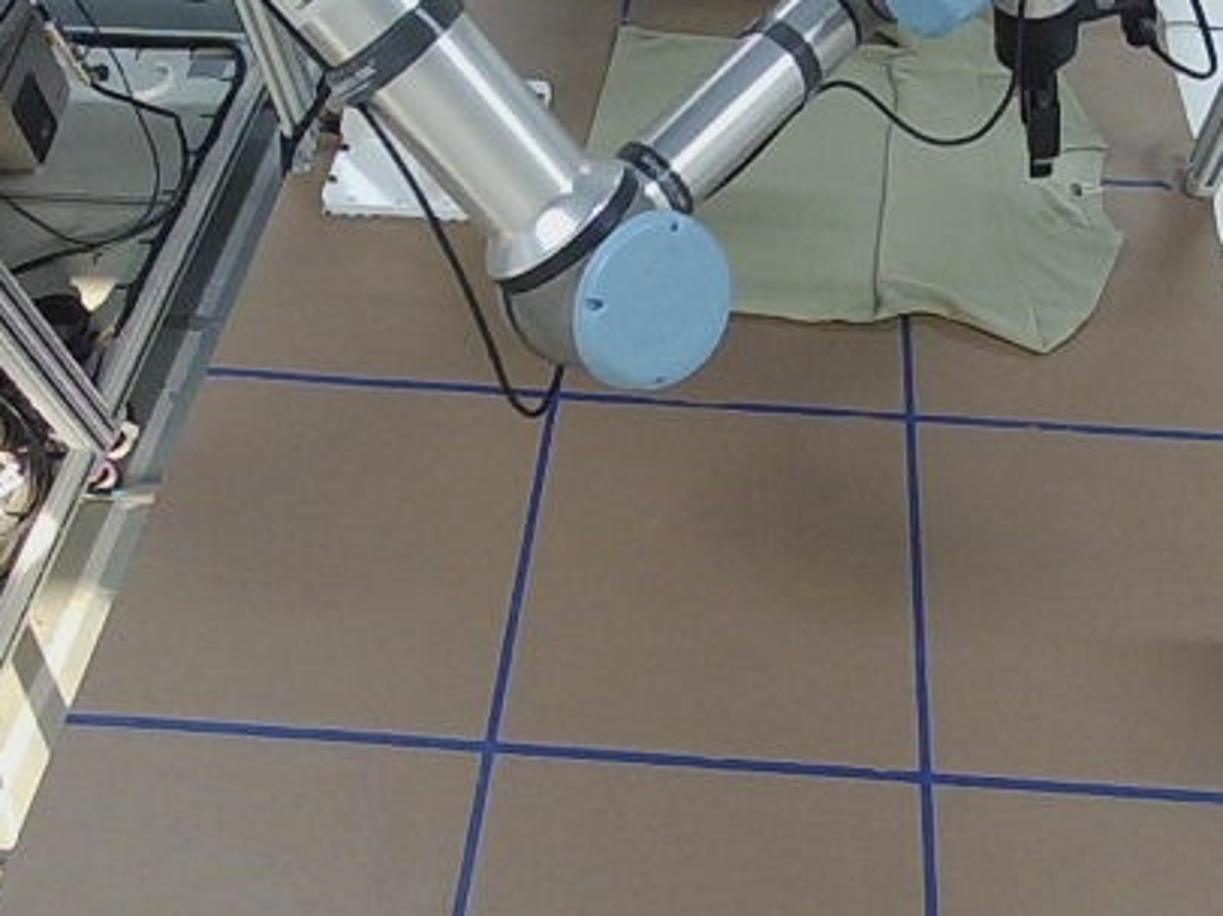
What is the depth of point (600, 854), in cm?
96.5
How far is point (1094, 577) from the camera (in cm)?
112.3
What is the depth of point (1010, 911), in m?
0.939
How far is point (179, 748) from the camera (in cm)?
102.2
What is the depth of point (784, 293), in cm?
134.2
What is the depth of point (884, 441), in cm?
122.0
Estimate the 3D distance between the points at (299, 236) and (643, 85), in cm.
51.4
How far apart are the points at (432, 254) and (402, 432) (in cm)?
27.4
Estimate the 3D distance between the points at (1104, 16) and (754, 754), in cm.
71.6
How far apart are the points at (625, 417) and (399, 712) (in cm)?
39.2
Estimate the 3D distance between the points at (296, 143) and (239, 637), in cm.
67.5
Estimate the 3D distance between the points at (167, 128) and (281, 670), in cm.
184.7
